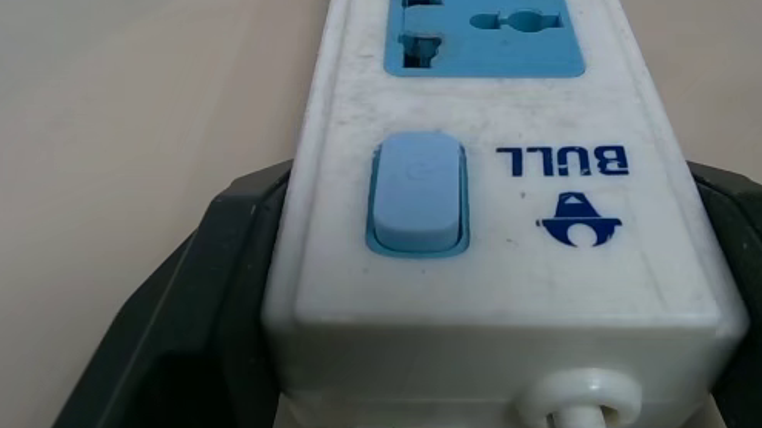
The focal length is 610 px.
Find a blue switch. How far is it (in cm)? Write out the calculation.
Position in the image: (417, 193)
Edge pixels: (370, 194), (465, 194)
Size in the image = 465 − 370 = 95 px
Actual size ≈ 1.2 cm
Depth = focal length × actual size ÷ size in the image = 610 × 1.2 ÷ 95 = 7.7 cm
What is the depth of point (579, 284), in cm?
7.1
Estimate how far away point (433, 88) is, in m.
0.096
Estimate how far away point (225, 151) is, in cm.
13.7
